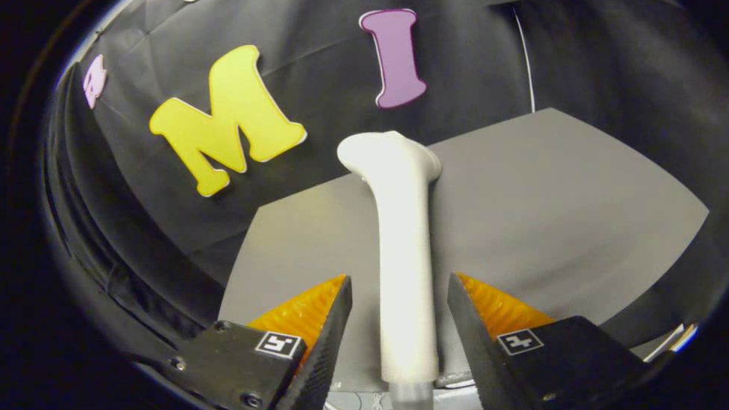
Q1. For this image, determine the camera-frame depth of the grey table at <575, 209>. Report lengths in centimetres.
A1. 14.6 centimetres.

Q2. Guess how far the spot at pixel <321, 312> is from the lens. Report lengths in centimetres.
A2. 10.8 centimetres.

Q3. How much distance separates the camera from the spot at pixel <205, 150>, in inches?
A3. 18.9 inches.

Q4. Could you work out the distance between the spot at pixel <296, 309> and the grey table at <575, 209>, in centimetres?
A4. 22.1 centimetres.

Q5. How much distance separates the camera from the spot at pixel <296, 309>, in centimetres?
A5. 11.0 centimetres.

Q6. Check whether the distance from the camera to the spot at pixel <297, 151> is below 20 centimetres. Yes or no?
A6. No.

